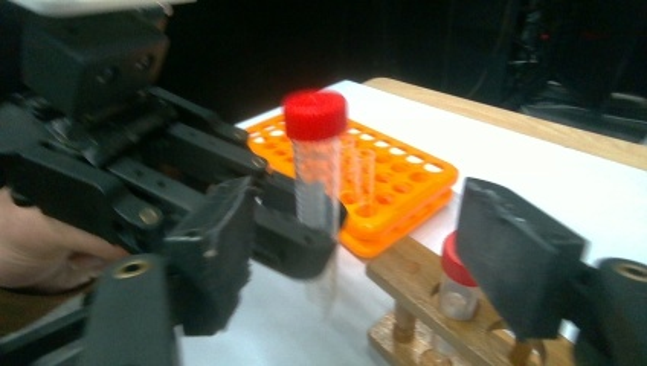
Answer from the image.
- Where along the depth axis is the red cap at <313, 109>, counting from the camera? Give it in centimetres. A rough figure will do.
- 10 centimetres
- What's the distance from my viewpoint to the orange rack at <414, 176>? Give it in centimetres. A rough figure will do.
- 31 centimetres
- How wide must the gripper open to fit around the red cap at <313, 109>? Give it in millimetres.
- 19 millimetres
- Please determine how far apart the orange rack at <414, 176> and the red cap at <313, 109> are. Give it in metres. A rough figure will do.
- 0.23 metres
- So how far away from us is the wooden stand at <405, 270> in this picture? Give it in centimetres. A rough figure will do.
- 18 centimetres
